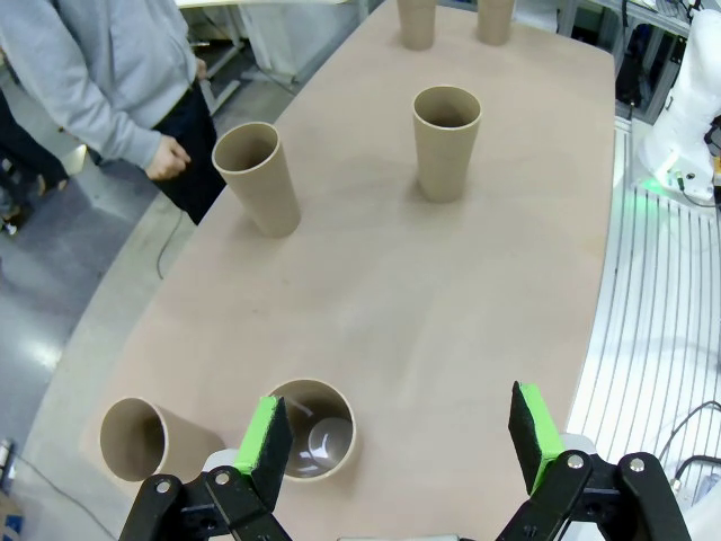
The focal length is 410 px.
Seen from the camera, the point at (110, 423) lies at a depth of 0.336 meters.
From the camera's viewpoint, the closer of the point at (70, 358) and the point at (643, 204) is the point at (643, 204).
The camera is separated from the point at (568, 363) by 0.473 meters.
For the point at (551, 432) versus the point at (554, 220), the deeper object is the point at (554, 220).
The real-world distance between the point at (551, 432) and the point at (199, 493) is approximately 0.095 meters.
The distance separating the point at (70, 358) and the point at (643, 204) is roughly 2.169 meters.
